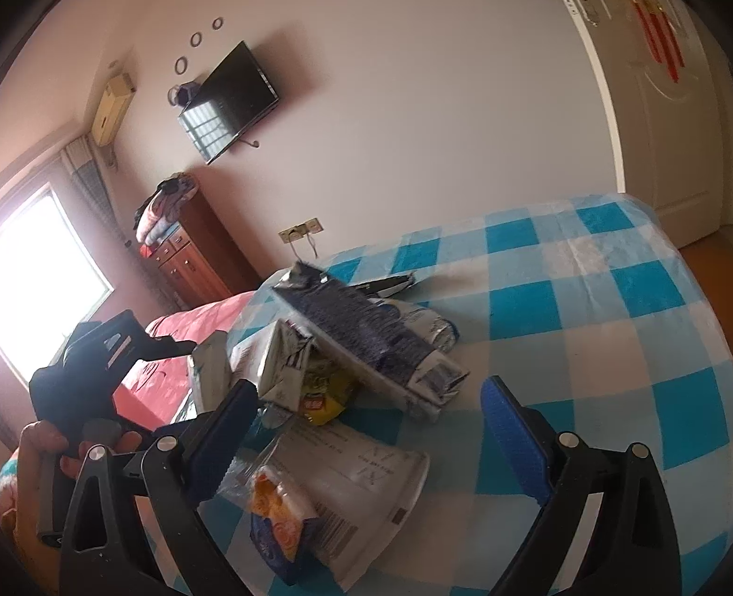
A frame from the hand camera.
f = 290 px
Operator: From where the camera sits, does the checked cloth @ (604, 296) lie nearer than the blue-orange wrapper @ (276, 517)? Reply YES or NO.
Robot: NO
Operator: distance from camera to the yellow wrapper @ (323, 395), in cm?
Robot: 18.1 cm.
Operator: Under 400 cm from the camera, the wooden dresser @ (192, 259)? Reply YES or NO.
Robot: YES
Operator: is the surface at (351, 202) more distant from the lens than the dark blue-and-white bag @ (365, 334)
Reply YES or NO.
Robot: YES
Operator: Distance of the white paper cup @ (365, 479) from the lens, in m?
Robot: Somewhere near 0.138 m.
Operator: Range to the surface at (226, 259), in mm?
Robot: 1950 mm.
